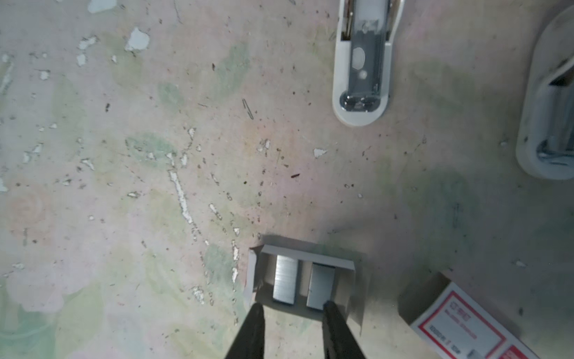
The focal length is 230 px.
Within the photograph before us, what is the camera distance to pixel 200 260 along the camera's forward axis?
0.478ft

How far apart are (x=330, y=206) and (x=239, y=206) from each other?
2.07 inches

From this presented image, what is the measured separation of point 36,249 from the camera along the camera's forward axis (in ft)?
0.547

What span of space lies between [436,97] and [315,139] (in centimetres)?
6.4

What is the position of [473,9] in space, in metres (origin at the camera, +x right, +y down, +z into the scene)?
(0.092, -0.078, 0.115)

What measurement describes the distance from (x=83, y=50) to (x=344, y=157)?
17.6 cm

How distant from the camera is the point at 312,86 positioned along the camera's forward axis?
5.09 inches

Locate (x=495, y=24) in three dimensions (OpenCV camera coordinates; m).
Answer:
(0.101, -0.071, 0.113)

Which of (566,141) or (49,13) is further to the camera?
(49,13)

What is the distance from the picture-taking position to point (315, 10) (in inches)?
5.02

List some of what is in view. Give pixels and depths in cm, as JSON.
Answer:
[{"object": "pale tray", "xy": [305, 256], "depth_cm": 13.0}, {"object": "white-and-red box", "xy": [465, 331], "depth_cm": 10.9}, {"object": "staples", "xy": [285, 284], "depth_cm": 13.0}]

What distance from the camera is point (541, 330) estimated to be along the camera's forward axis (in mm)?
116

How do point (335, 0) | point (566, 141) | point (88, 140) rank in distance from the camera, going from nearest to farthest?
1. point (566, 141)
2. point (335, 0)
3. point (88, 140)

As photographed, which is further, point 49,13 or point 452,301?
point 49,13

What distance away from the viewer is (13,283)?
172 mm

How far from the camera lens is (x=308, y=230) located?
5.25 inches

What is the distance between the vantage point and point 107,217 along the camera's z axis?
0.156 metres

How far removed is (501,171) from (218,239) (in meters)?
0.155
